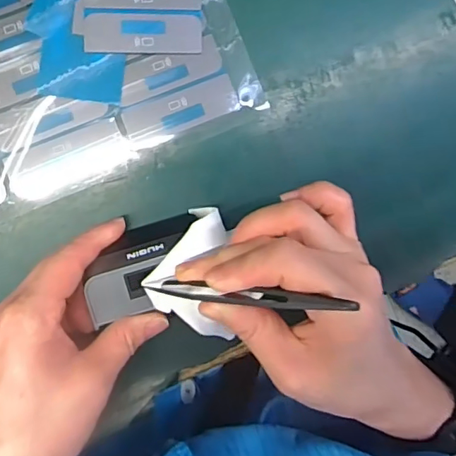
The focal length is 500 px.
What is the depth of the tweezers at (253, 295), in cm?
22.6
